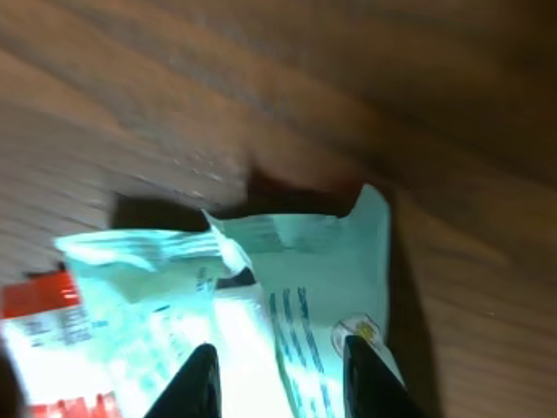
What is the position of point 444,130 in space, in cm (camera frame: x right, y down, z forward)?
(4.4, -2.1, 14.0)

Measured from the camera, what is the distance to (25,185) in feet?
0.479

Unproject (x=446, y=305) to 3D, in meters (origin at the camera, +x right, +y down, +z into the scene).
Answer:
(0.046, 0.026, 0.145)

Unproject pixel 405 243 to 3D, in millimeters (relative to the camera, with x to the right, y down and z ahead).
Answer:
(34, 9, 144)

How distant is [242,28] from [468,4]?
0.196 ft

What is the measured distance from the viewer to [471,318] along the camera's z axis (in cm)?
14.5

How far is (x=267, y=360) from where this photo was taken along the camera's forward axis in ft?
0.392

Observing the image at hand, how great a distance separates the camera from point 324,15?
13.8cm

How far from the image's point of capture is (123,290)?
12.6cm

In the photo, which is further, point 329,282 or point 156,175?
point 156,175

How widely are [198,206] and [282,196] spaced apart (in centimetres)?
2.3

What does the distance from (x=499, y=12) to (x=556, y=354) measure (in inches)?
3.68

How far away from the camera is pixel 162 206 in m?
0.145

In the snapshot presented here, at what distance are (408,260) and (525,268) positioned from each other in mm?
31

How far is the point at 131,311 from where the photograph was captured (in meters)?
0.125

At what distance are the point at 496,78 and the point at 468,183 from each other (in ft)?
0.094

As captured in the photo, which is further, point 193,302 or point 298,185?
point 298,185

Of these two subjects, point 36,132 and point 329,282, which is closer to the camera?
point 329,282

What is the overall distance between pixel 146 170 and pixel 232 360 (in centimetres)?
5.7

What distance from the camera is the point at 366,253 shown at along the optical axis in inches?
5.07

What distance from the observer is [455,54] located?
13.8 cm
